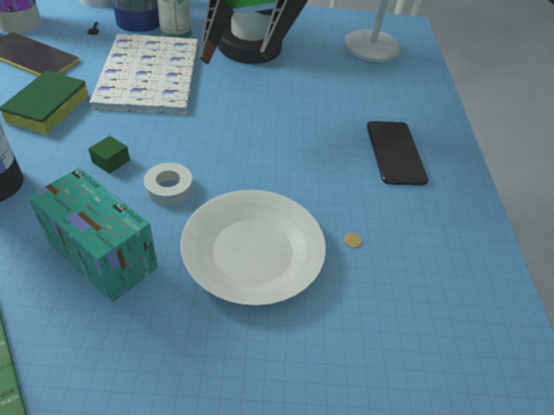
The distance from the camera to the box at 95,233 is 47.1 cm.
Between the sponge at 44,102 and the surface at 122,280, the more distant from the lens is the sponge at 44,102.
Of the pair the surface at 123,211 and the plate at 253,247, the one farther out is the plate at 253,247.
